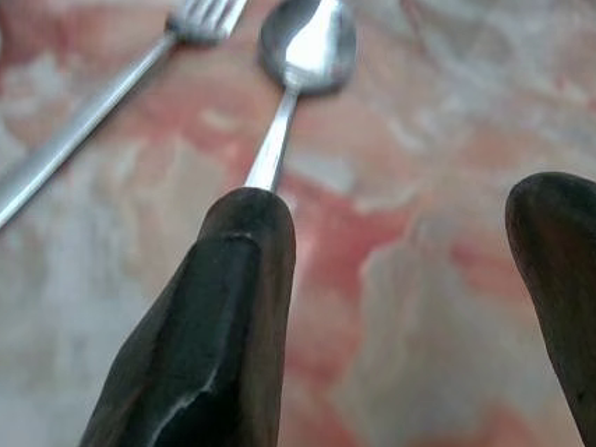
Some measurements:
[request] Tell me the distance from the camera to the spoon at column 293, row 74. (Unit: mm) A rough figure will do.
[reply] around 219 millimetres
[request] If I drew a straight line from the spoon at column 293, row 74 to point column 317, row 125, how long would it be, in mm? A rough figure will do.
[reply] around 22 millimetres
[request] what is distance of point column 175, row 39 to the camera
(Unit: mm) A rough figure will do.
[reply] around 227 millimetres
[request] How far from the camera would you say point column 286, row 225 is, in mm? A rough figure will do.
[reply] around 98 millimetres
[request] Where along the depth axis is point column 105, row 81, counting from the camera, in mm? A rough figure will do.
[reply] around 198 millimetres
[request] Is point column 119, row 164 nearer the camera than point column 53, row 317, or is it the reverse?
[reply] point column 53, row 317
[request] how far away is point column 286, row 225 from point column 105, row 81
(Unit: mm) A rough figure will do.
[reply] around 129 millimetres
